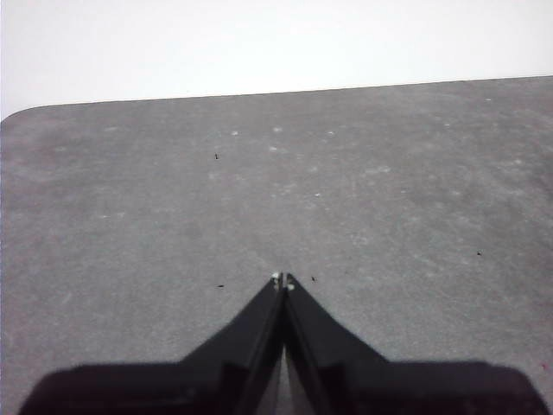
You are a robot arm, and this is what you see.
Which lies at a shorter distance from the camera: the spot at pixel 359,162 or the spot at pixel 507,301?
the spot at pixel 507,301

What's the range from the camera to the spot at pixel 134,264? (in metres) No need to be exact.
about 0.33 m

The spot at pixel 161,350 nearer to the lens than the spot at pixel 223,143?
yep

